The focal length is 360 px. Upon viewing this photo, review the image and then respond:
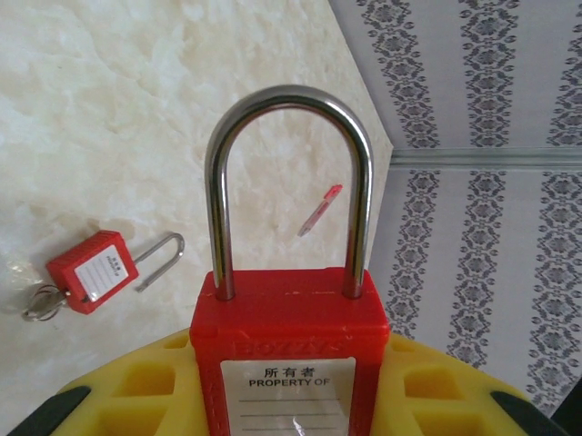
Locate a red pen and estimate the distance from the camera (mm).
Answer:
[320, 209], 546 mm

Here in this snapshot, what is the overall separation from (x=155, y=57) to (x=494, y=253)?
715 millimetres

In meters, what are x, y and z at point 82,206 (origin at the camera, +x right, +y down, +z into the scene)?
(-0.139, -0.010, 0.243)

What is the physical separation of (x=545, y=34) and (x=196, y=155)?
1.696 feet

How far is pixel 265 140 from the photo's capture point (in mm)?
417

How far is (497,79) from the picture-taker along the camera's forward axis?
59.0 centimetres

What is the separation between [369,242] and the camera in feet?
2.58

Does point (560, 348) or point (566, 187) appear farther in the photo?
point (566, 187)

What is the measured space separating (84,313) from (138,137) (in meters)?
0.13

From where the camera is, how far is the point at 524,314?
2.170ft

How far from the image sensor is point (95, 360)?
0.853ft

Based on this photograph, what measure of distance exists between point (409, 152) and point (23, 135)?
79.3cm

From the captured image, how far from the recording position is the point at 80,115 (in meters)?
0.24

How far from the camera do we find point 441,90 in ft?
2.12

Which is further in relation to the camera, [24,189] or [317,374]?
[24,189]

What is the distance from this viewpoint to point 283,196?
0.46 m

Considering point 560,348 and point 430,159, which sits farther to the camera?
point 430,159

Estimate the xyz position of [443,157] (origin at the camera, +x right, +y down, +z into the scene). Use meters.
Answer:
(0.365, -0.146, 0.821)

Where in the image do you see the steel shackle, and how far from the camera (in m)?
(291, 173), 0.472 m

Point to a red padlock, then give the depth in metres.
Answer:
(286, 336), 0.068 metres
